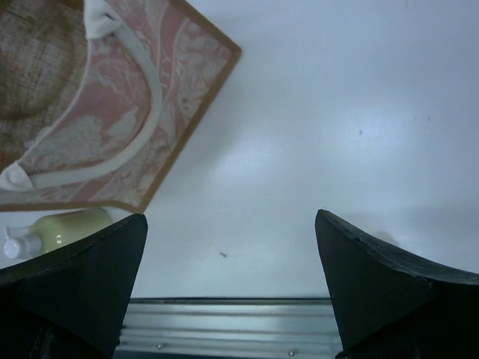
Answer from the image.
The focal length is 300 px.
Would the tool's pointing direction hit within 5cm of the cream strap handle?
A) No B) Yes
A)
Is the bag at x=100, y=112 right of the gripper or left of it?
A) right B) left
B)
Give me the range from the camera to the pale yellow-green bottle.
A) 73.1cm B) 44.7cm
B)
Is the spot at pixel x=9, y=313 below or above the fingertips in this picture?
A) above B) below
B)
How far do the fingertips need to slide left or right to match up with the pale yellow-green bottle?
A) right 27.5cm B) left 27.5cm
B)
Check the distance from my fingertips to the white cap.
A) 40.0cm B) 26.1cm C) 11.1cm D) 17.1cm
A)
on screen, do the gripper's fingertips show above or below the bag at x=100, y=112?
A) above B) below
B)
